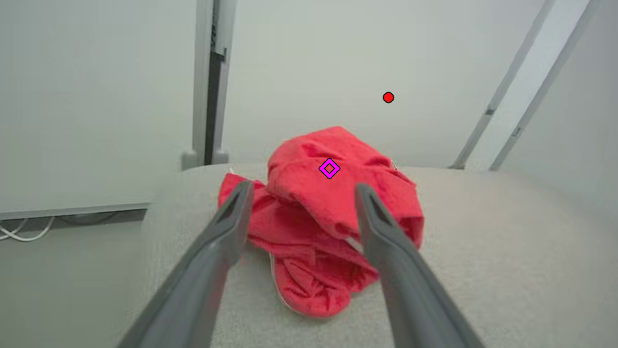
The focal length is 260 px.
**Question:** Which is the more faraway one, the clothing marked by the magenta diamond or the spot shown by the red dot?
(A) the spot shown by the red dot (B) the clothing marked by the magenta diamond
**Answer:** (A)

